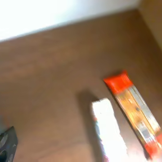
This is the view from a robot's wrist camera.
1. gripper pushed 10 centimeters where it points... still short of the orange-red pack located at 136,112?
Yep.
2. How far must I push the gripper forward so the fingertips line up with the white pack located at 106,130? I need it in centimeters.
24
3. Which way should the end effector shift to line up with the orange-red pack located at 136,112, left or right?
right
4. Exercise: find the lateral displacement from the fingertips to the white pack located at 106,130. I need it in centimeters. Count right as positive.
+3
